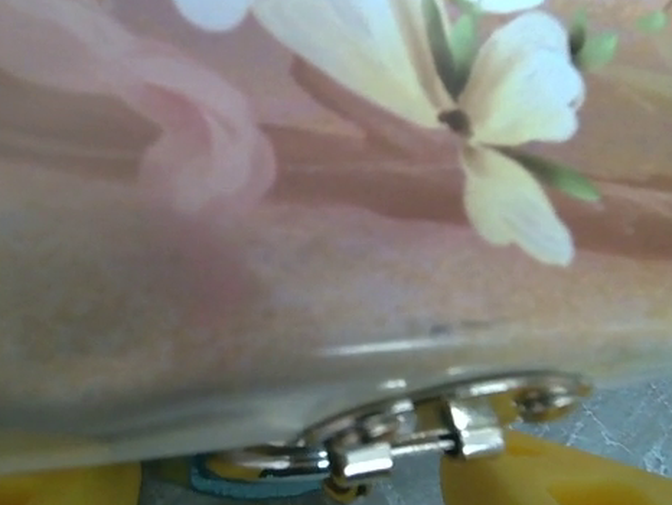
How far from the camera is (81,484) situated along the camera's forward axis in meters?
0.069

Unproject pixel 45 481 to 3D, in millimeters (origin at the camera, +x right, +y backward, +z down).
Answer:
(-36, -68, 28)

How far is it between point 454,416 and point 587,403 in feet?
0.333

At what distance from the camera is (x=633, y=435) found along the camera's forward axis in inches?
5.87

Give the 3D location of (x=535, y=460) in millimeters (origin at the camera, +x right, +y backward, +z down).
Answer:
(26, -79, 28)

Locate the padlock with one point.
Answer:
(240,476)

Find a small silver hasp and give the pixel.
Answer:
(447, 423)

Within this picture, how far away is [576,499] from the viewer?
7.6cm

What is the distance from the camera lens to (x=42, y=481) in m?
0.068

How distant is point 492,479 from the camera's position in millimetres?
76

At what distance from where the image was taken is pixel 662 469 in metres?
0.149

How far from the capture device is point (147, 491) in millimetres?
99

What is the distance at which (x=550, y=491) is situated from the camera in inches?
2.84

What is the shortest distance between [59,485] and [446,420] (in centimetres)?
4.7
